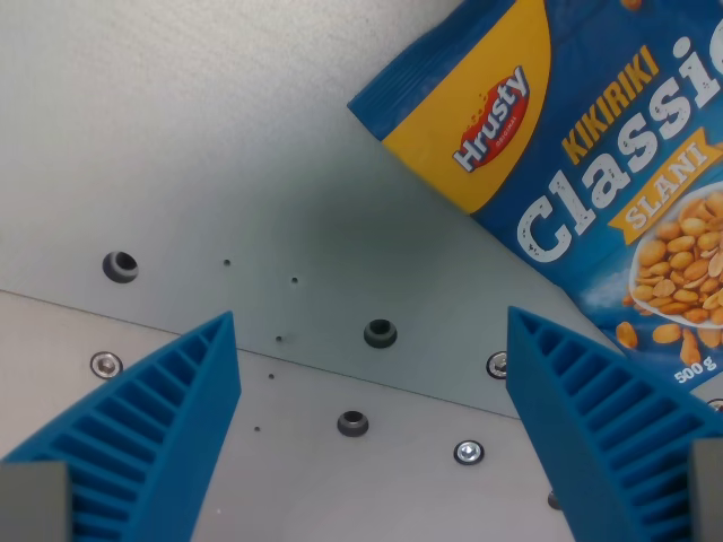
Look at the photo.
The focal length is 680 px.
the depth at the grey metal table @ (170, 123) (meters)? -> Approx. 0.324 meters
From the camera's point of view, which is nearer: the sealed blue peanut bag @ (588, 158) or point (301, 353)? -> The sealed blue peanut bag @ (588, 158)
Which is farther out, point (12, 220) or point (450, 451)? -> Point (450, 451)
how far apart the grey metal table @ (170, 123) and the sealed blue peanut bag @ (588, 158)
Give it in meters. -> Approx. 0.192 meters
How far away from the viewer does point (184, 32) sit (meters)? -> Approx. 0.307 meters
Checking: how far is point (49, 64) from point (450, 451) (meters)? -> Approx. 0.290 meters
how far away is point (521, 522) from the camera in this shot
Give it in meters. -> Approx. 0.424 meters
